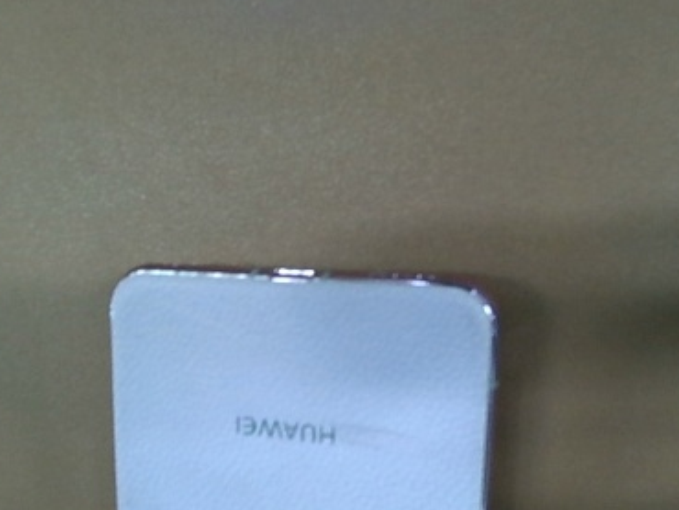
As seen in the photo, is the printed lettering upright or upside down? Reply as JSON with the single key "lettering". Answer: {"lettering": "upside down"}
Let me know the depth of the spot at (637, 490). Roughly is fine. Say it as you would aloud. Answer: Thirteen centimetres.
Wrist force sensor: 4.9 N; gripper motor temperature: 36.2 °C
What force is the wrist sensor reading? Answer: 4.9 N
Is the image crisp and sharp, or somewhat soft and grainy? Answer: Somewhat soft and grainy
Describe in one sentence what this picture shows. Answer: A pale Huawei phone with a textured back and shiny metallic edges lies on a plain brown surface, partly cut off by the bottom of the photo.
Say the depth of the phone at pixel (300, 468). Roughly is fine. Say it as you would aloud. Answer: Thirteen centimetres.
